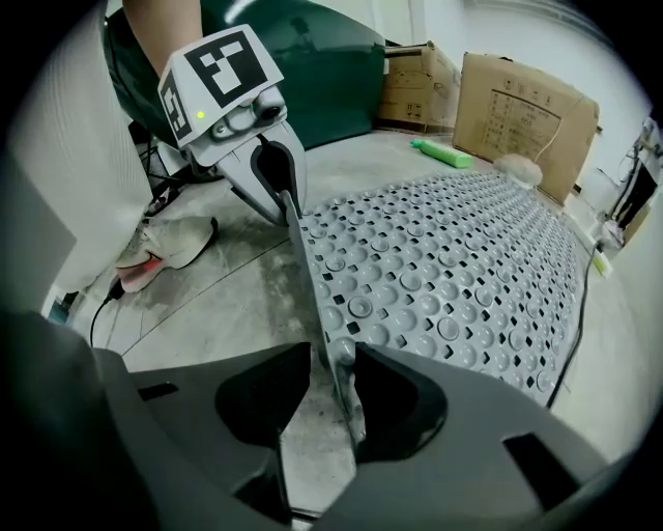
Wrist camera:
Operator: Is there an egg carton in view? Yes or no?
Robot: no
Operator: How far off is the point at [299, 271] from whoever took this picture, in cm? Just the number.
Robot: 16.7
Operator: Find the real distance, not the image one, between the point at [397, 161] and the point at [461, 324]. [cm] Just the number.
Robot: 43.0
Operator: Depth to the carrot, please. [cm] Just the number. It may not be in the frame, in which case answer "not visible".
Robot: not visible
